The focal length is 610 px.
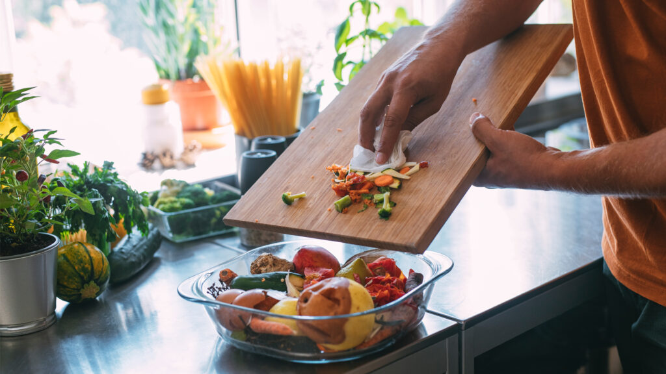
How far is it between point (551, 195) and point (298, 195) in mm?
875

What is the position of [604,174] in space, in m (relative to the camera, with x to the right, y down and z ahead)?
(0.38, -0.02, 0.85)

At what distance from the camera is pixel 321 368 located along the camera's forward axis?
790 millimetres

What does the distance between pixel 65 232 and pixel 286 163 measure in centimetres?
40

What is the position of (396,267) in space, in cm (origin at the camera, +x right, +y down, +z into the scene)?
(10, 12, 91)

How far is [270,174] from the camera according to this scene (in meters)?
1.06

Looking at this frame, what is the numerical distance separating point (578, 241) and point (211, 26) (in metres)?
1.27

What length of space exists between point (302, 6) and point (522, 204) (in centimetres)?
111

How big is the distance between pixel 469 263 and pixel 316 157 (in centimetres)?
36

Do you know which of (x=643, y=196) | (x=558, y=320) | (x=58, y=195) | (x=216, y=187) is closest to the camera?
(x=643, y=196)

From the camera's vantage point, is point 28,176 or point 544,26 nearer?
point 28,176

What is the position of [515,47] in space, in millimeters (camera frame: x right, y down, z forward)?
(343, -264, 1138)

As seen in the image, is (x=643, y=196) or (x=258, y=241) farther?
(x=258, y=241)

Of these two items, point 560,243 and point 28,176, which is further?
point 560,243

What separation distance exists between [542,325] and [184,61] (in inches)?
50.7

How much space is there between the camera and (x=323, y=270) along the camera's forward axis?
2.90ft

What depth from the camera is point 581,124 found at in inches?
97.2

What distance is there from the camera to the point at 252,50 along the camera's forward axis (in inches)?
80.4

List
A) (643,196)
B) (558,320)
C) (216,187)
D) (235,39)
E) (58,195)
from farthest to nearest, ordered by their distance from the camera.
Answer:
(235,39)
(216,187)
(558,320)
(58,195)
(643,196)

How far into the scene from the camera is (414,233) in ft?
2.66

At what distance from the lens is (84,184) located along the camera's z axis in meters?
1.10

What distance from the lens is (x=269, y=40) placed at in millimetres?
2051

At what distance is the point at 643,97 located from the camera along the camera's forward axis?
975 millimetres
